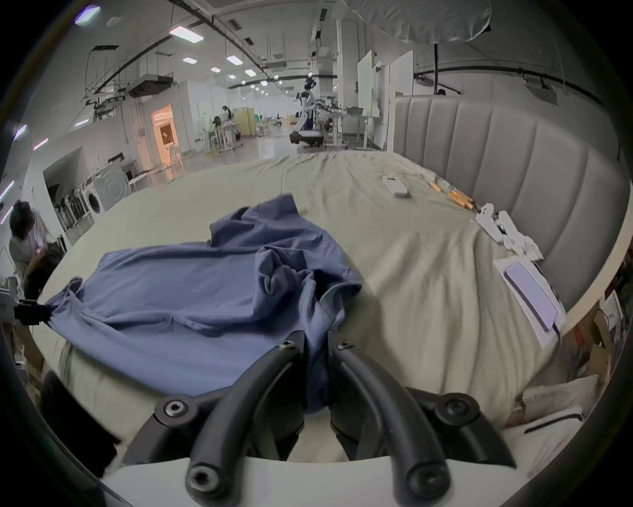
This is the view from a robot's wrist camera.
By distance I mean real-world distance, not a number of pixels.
The point at (394, 214) is how far from the point at (411, 339)? Round it. Reply in plain English. -> Just about 12 inches.
Which of the point at (390, 154) or the point at (411, 339) is the shorter distance from the camera? Reply in plain English. -> It's the point at (411, 339).
Which of these is closer to the viewer: the point at (177, 148) or the point at (394, 214)? Reply in plain English. -> The point at (394, 214), by the look of it.
From the camera, how far is the point at (383, 133)? Round it. Reply in plain English. -> Its depth is about 116 inches.
